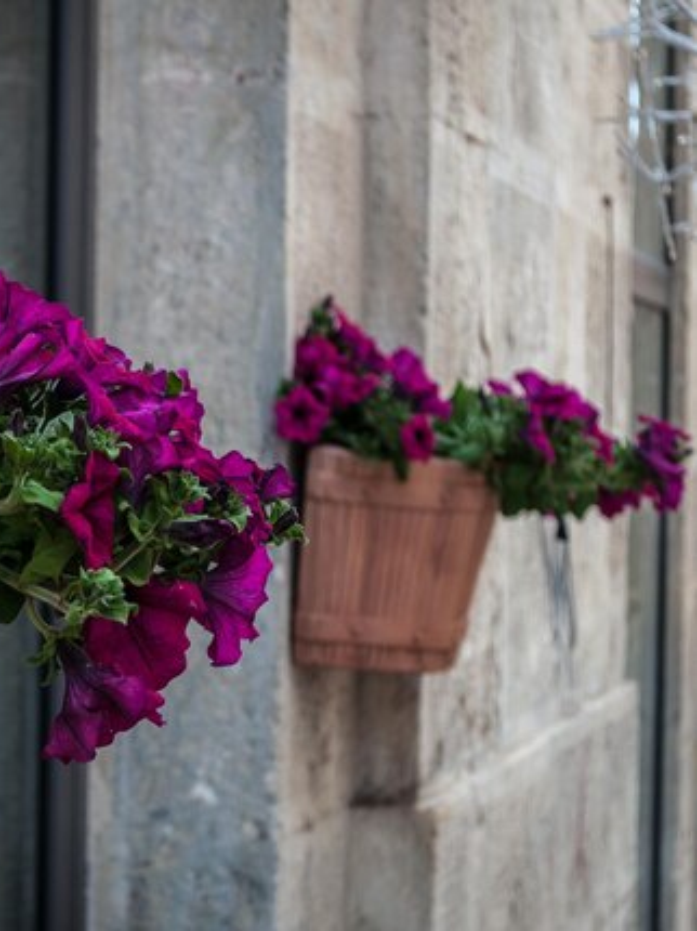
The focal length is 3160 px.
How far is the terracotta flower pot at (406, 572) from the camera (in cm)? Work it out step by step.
Opposite edges: (387, 462), (387, 673)
Physical size ≈ 20.0 cm
Size in pixels = 673 - 462 = 211 px
Depth = focal length × physical size / size in pixels = 3160 × 20.0 / 211 = 299.5 cm
